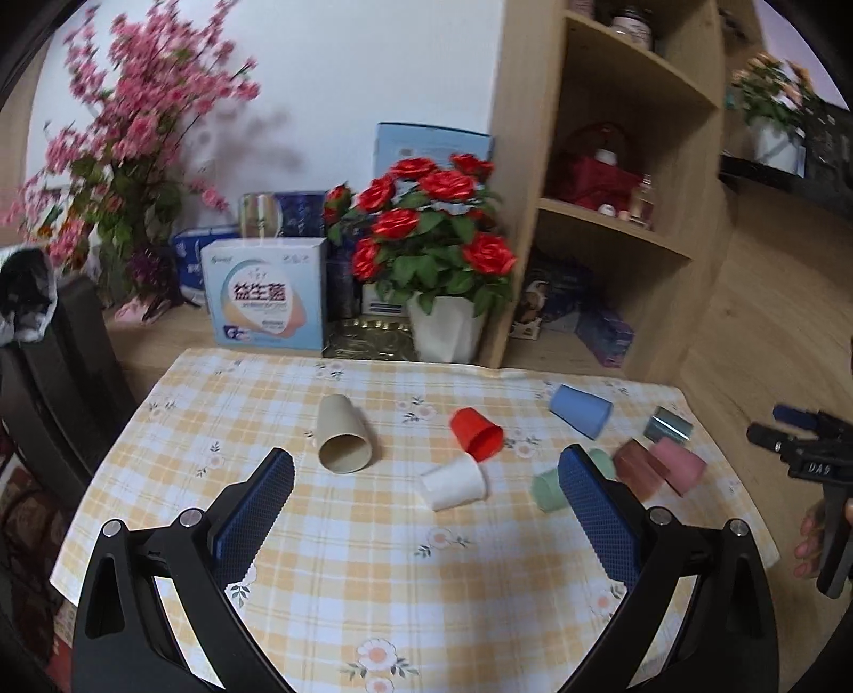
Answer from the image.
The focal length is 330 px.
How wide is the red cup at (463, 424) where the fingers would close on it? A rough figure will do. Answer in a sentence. The red cup at (463, 424) measures 0.05 m across.
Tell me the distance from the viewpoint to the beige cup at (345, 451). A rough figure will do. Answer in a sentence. The beige cup at (345, 451) has a depth from the camera of 0.44 m.
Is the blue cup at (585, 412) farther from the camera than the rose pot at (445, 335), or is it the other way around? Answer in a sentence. As for the blue cup at (585, 412) and the rose pot at (445, 335), the farther away is the rose pot.
